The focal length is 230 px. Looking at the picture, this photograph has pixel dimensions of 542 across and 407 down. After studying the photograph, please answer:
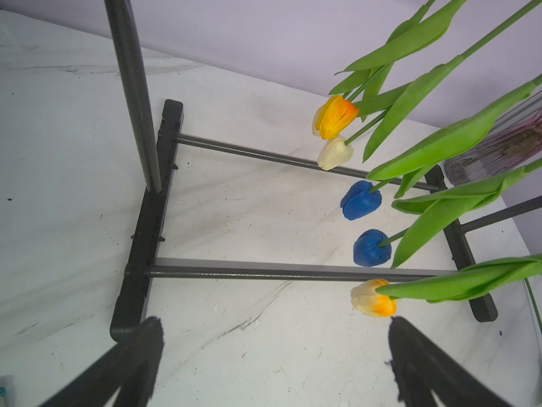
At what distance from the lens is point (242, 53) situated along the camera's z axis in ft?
1.51

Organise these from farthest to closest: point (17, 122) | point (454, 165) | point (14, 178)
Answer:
point (454, 165) > point (17, 122) > point (14, 178)

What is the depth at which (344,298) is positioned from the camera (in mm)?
348

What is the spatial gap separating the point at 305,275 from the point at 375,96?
232 millimetres

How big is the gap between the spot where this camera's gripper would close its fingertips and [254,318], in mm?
224

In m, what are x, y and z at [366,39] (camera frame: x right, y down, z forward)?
(0.193, -0.309, 0.450)

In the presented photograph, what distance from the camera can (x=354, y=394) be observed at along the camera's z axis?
0.30m

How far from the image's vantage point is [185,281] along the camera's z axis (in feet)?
0.95

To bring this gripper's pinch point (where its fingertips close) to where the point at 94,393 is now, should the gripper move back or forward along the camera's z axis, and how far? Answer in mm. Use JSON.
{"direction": "back", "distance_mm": 37}

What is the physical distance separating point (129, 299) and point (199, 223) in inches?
4.55

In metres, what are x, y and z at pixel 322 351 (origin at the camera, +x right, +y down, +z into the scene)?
(0.070, 0.187, 0.308)

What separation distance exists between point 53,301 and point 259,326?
0.740 ft

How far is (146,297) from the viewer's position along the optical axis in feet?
0.86

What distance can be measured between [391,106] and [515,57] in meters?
0.56

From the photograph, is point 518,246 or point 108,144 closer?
point 108,144

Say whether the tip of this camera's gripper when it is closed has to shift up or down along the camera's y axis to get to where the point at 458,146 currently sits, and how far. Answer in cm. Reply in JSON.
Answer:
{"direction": "up", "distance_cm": 9.0}

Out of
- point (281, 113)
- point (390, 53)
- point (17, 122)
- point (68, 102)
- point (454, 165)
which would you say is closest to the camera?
point (390, 53)

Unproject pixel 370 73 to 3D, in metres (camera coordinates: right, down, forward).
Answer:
(0.111, -0.135, 0.248)

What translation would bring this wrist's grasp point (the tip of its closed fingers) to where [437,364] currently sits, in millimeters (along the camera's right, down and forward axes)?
(49, -2, -25)

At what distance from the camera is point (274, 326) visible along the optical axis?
302 millimetres

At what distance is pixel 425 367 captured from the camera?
7.5cm

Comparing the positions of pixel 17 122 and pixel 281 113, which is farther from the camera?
pixel 281 113

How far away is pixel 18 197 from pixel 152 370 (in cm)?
31.7

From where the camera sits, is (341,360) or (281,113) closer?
(341,360)

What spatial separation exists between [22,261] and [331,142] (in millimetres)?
360

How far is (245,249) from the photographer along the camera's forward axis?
331mm

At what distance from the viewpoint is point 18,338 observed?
0.748 feet
